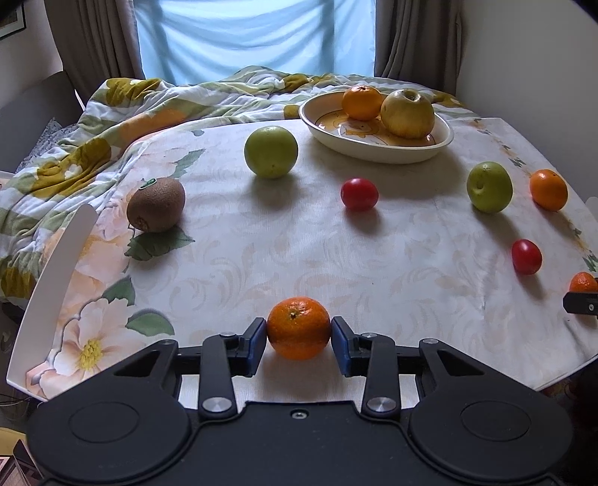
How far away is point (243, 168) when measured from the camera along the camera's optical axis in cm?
28.9

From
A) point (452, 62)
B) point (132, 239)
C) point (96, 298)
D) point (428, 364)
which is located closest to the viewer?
point (428, 364)

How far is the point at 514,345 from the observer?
0.492 feet

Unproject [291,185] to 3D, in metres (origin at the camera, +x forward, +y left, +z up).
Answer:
(0.265, 0.008, 0.073)

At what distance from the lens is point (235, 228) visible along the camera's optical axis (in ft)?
0.76

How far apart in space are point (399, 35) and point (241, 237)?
1446 millimetres

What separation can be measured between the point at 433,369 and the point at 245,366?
2.77 inches

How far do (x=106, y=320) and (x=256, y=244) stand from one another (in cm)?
13.8

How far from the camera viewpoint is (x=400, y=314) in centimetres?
17.6

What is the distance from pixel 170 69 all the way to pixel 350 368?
1.72m

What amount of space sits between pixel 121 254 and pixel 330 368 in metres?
0.20

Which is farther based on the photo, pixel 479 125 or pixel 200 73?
pixel 200 73

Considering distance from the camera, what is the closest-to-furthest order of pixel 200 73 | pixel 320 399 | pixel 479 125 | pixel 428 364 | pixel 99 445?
pixel 99 445
pixel 428 364
pixel 320 399
pixel 479 125
pixel 200 73

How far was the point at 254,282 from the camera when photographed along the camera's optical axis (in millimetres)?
197

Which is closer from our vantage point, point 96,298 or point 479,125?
point 96,298

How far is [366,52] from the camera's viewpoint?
1.22m

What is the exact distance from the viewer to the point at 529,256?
0.18 metres

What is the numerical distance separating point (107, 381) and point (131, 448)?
29 mm

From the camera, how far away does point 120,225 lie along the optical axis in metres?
0.24

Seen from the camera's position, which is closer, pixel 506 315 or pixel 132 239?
pixel 506 315

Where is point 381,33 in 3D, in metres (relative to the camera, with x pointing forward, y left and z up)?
(1.022, -0.417, 1.161)

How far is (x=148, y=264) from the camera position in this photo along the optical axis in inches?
8.28

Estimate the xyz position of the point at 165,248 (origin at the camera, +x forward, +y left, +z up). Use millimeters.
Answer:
(221, 116, 11)
